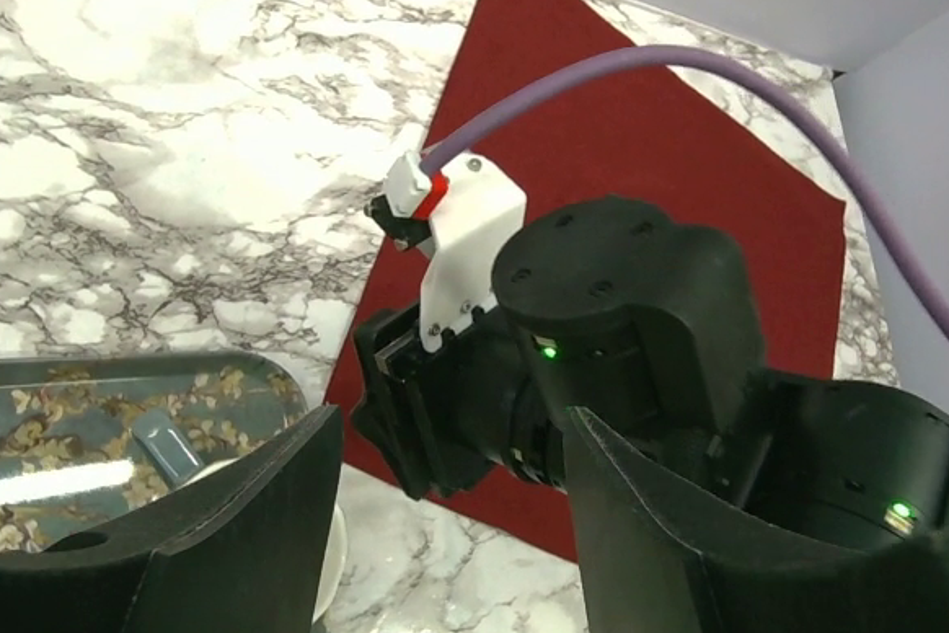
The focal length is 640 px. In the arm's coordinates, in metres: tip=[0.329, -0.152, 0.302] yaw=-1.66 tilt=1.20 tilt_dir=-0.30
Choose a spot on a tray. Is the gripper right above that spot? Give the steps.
Tray: at (48, 416)
Going straight down, the gripper lands at: (253, 483)
Gap right in the picture: about -0.112 m
Gap up in the picture: about 0.033 m
Picture right, in the arm's axes = (cos(yaw), sin(yaw)) = (cos(-1.66), sin(-1.66)) = (-0.089, -0.996)
Picture up, in the arm's axes = (-sin(yaw), cos(yaw)) = (0.996, -0.089)
Move = gap right * picture right + gap up * picture up = -0.112 * (-0.089, -0.996) + 0.033 * (0.996, -0.089) = (0.043, 0.109) m
Target = tip + move = (0.329, -0.152) + (0.043, 0.109) = (0.372, -0.043) m
Distance to move = sqrt(0.043^2 + 0.109^2) = 0.117 m
Lined up (within 0.02 m)? 0.117 >= 0.02, so no
